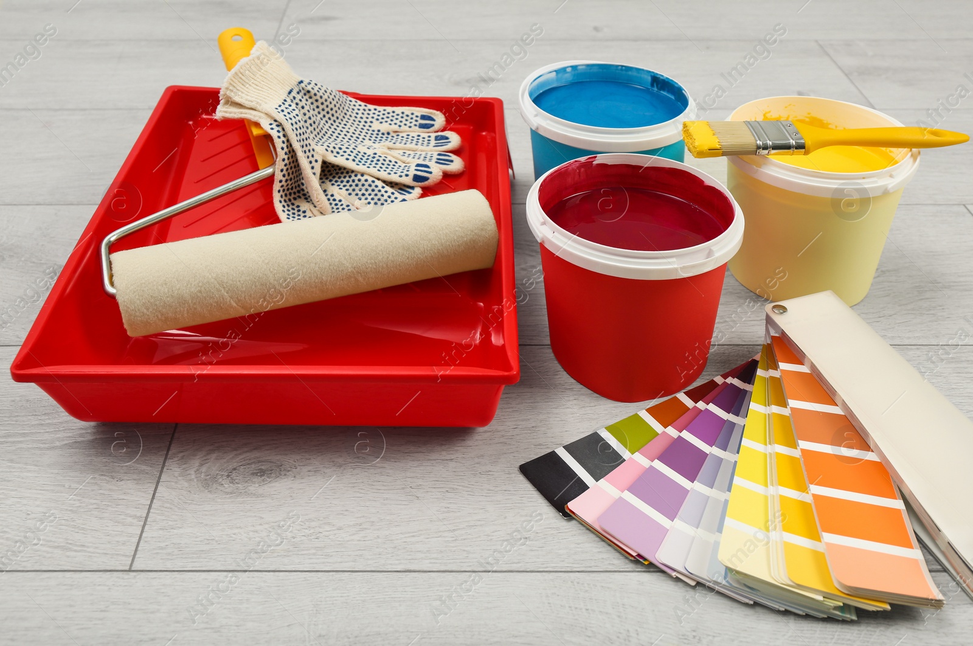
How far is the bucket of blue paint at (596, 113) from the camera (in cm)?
83.6
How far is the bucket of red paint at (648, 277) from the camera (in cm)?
66.2
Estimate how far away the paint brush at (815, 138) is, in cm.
69.3
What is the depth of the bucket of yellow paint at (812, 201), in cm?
74.8
